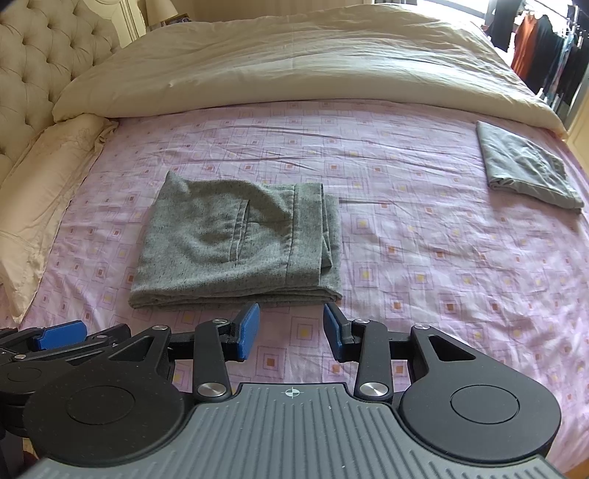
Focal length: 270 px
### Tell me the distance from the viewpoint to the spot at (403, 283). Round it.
I'd say 36 centimeters.

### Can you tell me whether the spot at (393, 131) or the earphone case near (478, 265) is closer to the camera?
I can't spot any earphone case.

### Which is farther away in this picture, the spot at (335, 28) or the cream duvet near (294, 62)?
The spot at (335, 28).

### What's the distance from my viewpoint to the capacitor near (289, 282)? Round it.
I can't see the capacitor here.

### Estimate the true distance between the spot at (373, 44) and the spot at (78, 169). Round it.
approx 103 centimeters

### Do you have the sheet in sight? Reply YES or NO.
YES.

